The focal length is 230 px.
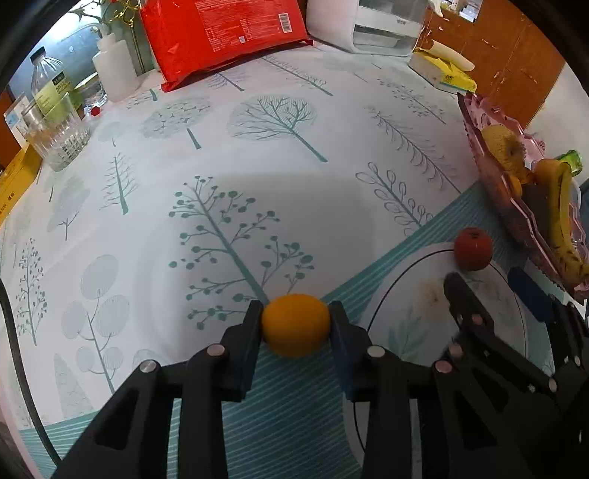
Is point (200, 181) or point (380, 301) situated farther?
point (200, 181)

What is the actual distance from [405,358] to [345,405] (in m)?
0.048

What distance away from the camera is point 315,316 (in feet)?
0.337

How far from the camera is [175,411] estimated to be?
9.4cm

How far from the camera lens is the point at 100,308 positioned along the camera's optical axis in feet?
0.377

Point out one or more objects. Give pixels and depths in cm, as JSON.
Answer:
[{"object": "orange", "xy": [295, 324], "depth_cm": 9.9}]

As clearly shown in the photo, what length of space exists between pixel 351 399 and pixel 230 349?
0.164 ft

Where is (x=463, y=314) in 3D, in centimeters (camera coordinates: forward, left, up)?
(9.6, -9.4, -4.0)

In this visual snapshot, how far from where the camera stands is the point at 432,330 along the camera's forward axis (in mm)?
126

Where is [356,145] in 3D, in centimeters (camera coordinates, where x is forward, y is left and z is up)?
(19.6, -5.7, 8.7)

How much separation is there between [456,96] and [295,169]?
1.455ft

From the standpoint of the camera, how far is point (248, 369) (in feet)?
0.254

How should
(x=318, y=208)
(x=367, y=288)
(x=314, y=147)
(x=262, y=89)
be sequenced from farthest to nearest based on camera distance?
(x=262, y=89) > (x=314, y=147) > (x=318, y=208) > (x=367, y=288)

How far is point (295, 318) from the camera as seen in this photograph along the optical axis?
0.329 feet

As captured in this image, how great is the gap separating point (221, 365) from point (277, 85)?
0.962ft

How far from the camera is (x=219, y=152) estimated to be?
0.181 m

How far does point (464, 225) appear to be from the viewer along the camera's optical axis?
0.167 m

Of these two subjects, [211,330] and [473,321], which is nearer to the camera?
[473,321]
